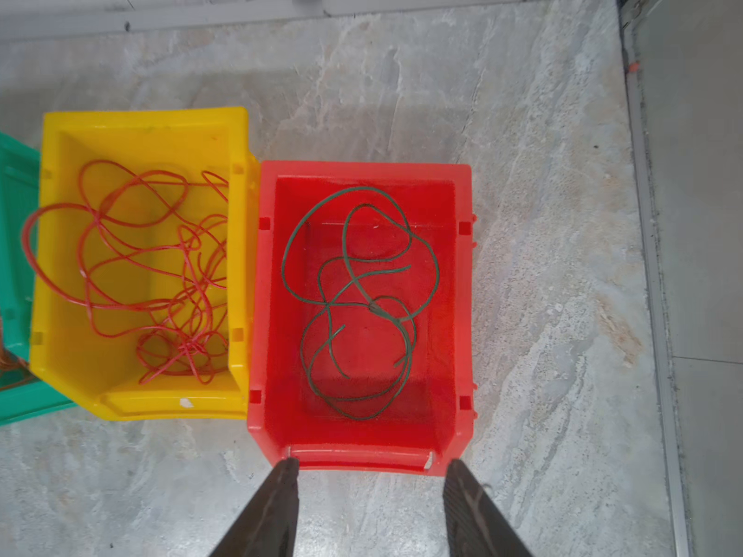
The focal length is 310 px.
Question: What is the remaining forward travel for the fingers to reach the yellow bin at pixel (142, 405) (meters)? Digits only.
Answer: 0.096

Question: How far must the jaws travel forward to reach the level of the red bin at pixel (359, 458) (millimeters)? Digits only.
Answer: 78

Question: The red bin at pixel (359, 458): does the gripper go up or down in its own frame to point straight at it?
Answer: down

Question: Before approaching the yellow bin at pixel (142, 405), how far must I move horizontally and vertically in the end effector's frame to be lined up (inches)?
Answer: 6.1 to the left, 2.8 down

